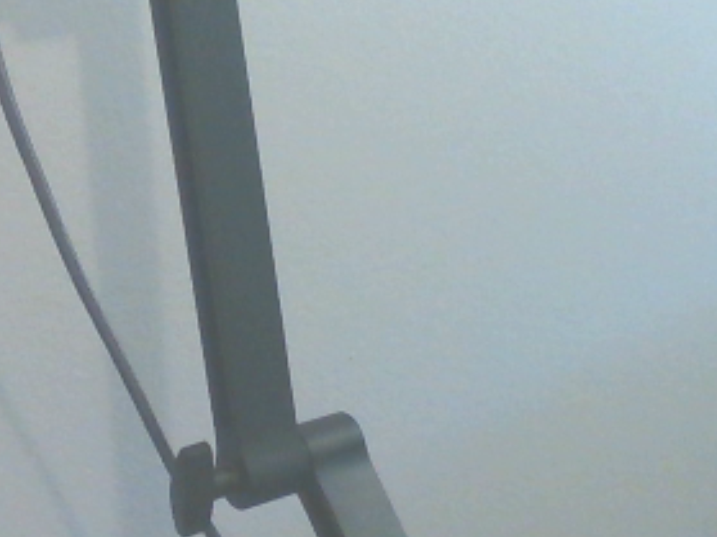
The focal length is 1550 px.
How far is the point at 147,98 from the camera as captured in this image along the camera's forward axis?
0.666m

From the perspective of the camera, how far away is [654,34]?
79.8 cm

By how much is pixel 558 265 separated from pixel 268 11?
226 millimetres

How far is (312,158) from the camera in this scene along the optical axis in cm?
71.7

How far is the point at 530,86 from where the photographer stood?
30.26 inches

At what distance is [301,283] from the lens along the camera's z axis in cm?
73.6

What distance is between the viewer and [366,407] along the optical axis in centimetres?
77.9

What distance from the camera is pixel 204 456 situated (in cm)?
55.9

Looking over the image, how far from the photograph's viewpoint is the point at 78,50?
64.3 cm

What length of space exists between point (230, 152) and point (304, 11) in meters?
0.176

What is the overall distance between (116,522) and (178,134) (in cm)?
26.3

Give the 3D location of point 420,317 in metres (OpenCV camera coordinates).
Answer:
(0.031, 0.025, 0.780)

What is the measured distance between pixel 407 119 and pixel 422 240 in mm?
63

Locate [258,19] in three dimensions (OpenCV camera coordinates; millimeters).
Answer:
(-44, -108, 679)

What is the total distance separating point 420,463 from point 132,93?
264 millimetres

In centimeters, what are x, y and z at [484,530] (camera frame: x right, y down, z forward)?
(6.9, 14.3, 84.9)

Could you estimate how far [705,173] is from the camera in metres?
0.849

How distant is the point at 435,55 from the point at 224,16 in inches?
9.01
